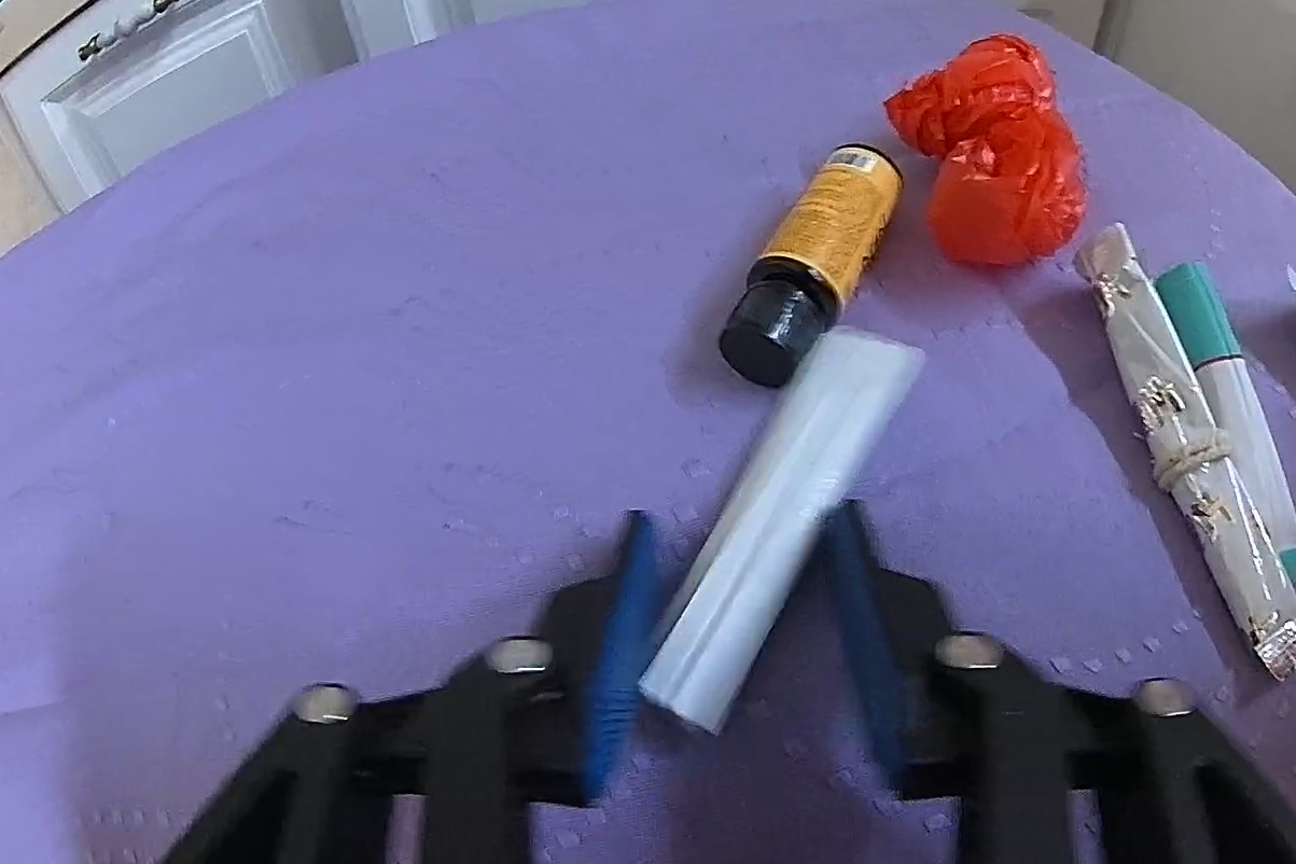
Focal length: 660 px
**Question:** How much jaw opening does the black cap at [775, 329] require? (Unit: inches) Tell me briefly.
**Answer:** In reality, the black cap at [775, 329] is 0.7 in wide.

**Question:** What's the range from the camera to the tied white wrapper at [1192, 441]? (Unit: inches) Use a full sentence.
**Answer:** In this image, the depth of the tied white wrapper at [1192, 441] is roughly 4.7 in.

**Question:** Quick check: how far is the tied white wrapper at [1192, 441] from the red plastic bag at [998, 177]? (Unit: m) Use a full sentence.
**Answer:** The real-world distance between the tied white wrapper at [1192, 441] and the red plastic bag at [998, 177] is approximately 0.077 m.

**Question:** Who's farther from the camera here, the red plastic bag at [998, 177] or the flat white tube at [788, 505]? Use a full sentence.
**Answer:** Given the red plastic bag at [998, 177] and the flat white tube at [788, 505], the farther one from the lens is the red plastic bag.

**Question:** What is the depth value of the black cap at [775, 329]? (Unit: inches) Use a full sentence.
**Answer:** The range from the camera to the black cap at [775, 329] is 5.4 in.

